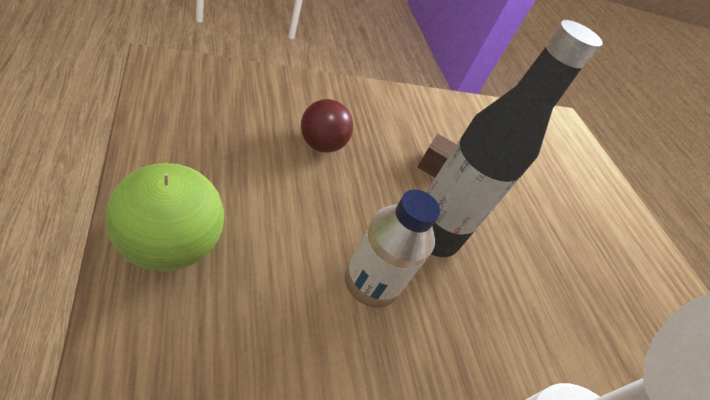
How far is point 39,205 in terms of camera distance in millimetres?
1083

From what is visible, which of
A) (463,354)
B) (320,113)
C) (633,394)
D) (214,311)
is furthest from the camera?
(320,113)

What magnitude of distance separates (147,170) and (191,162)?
110 mm

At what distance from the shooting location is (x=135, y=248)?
0.30m

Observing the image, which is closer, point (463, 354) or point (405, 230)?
point (405, 230)

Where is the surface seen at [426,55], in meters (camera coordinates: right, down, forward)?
(0.356, -0.714, 2.174)

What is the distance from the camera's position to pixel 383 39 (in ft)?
7.05

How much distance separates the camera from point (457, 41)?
6.522 ft

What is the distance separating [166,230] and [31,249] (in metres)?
0.95

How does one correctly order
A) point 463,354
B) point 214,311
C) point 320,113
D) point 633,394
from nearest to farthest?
point 633,394, point 214,311, point 463,354, point 320,113

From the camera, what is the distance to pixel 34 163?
115.2 centimetres

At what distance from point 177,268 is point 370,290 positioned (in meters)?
0.15

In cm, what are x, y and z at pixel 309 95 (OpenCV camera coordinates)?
(-5.7, -12.9, 54.3)

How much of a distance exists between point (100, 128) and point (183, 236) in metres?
1.20

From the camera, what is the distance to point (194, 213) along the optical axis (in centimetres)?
30.6

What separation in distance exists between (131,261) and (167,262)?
0.03 m

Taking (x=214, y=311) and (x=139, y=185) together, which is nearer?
(x=139, y=185)

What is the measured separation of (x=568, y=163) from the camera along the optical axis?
62.0 centimetres

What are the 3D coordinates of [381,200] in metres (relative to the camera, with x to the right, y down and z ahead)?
(0.028, 0.000, 0.465)

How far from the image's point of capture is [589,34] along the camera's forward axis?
293mm

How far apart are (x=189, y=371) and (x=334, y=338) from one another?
4.28 inches

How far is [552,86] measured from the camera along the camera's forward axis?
305 millimetres

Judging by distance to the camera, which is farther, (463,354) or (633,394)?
(463,354)
